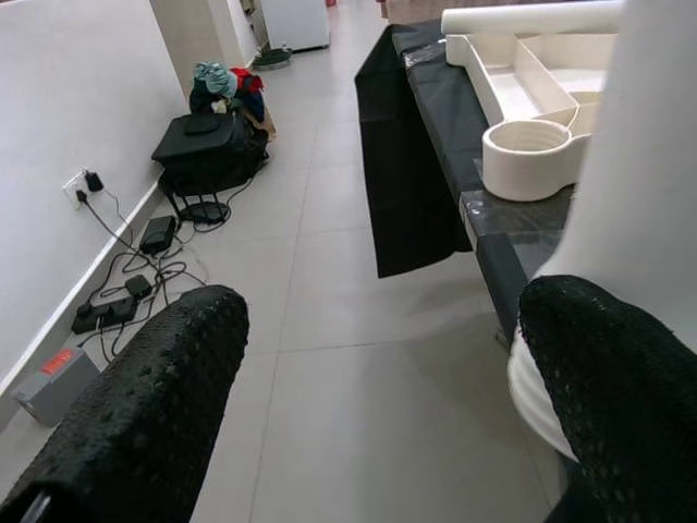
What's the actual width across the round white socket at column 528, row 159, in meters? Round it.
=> 0.06
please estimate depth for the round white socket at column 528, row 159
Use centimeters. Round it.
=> 34
